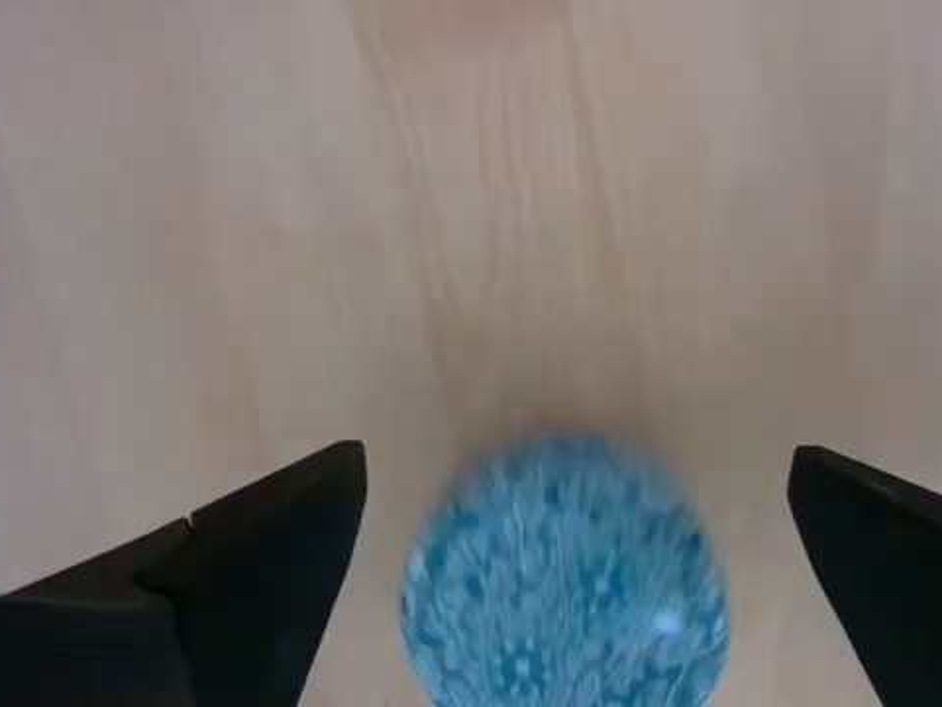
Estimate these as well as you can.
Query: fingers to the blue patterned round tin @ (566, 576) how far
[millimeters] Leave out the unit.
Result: 22
